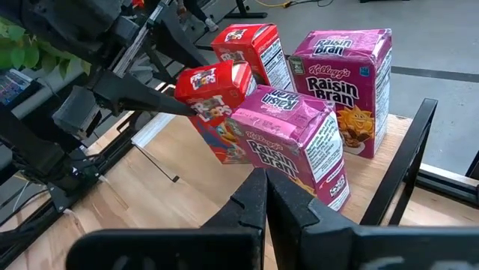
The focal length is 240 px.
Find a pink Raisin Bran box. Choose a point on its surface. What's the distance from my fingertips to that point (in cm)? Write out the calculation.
Where the fingertips would meet: pixel (267, 176), depth ≈ 10.9 cm
Pink Raisin Bran box: pixel (283, 124), depth ≈ 15.7 cm
Ahead = object depth - fingertip depth = 15.7 - 10.9 = 4.8 cm
Right of the fingertips ≈ 1.5 cm
Down from the fingertips ≈ -2.6 cm
Straight-line distance = sqrt(ahead^2 + right^2 + down^2) = sqrt(4.8^2 + 1.5^2 + (-2.6)^2) = 5.7 cm
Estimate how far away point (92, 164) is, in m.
0.650
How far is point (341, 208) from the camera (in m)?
0.222
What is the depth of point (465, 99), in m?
1.333
